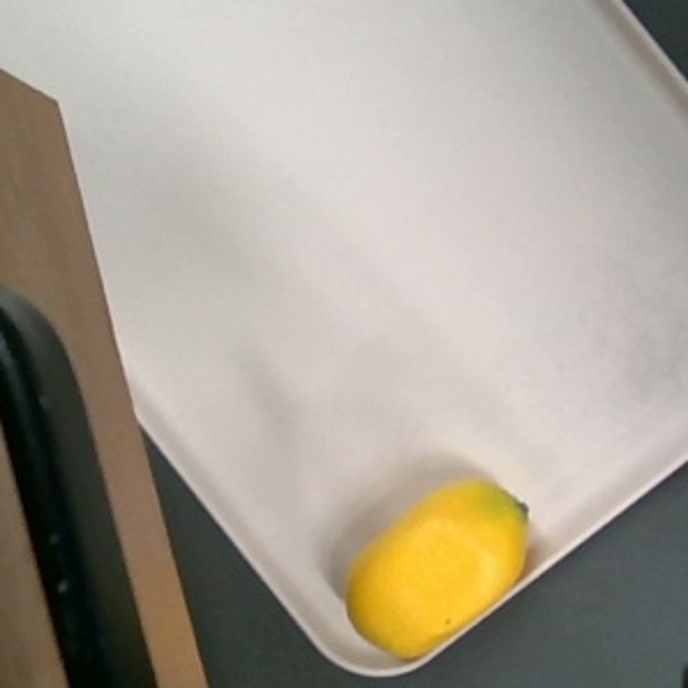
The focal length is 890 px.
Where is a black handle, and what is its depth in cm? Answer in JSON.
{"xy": [63, 516], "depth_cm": 11.1}
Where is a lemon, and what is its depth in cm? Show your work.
Location: (442, 569)
Edge pixels: (359, 634), (519, 501)
Span in pixels = √((519 − 359)² + (634 − 501)²) = 208 px
Physical span ≈ 8.3 cm
Depth = focal length × physical span ÷ span in pixels = 890 × 8.3 ÷ 208 = 35.5 cm
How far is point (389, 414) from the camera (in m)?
0.39
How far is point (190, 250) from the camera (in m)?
0.39
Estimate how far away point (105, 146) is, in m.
0.39
